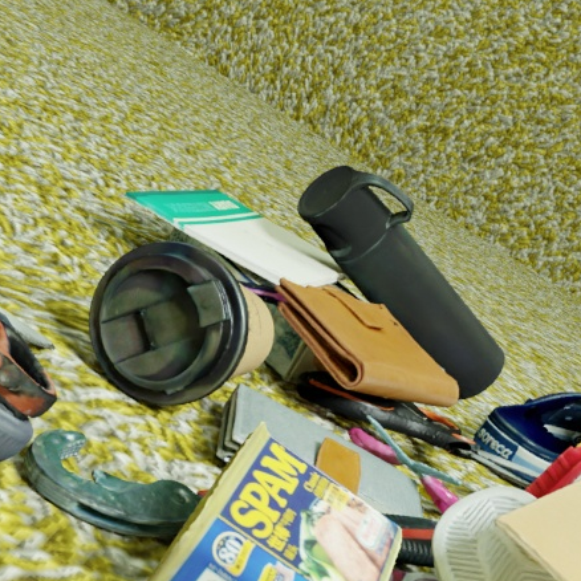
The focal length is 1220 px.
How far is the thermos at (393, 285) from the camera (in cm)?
106.7
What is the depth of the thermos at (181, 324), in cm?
73.4
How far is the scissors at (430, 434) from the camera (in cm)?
88.6
